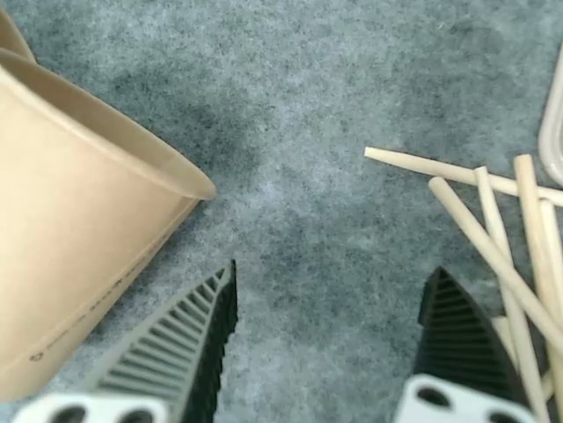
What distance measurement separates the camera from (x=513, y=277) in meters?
0.13

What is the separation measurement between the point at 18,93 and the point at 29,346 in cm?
6.1

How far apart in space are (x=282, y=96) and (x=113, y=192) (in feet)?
0.31

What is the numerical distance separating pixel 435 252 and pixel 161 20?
150mm

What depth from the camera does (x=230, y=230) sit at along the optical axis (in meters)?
0.16

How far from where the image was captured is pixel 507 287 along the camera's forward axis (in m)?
0.14

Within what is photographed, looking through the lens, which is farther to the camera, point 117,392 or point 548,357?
point 548,357

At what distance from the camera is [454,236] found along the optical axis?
149 millimetres

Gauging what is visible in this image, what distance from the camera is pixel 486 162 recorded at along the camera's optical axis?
153 mm

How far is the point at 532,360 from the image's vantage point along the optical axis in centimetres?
13.1

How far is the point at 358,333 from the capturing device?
147 mm

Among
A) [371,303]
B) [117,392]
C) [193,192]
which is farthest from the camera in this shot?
[371,303]

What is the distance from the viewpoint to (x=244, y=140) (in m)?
0.16

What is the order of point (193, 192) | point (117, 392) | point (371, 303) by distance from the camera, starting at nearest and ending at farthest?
point (117, 392)
point (193, 192)
point (371, 303)

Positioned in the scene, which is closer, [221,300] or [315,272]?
[221,300]

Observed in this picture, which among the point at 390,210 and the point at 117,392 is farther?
the point at 390,210

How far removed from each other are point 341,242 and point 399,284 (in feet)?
0.09

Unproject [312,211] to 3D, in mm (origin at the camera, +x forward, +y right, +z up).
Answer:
(155, 15, -1)

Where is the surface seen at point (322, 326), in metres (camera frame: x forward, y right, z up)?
(0.148, 0.018, -0.043)

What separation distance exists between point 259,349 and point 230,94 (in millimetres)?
103

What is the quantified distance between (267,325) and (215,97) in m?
0.10

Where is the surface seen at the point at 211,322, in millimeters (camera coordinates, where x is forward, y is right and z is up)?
(97, -15, -27)

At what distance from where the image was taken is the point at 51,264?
0.304ft
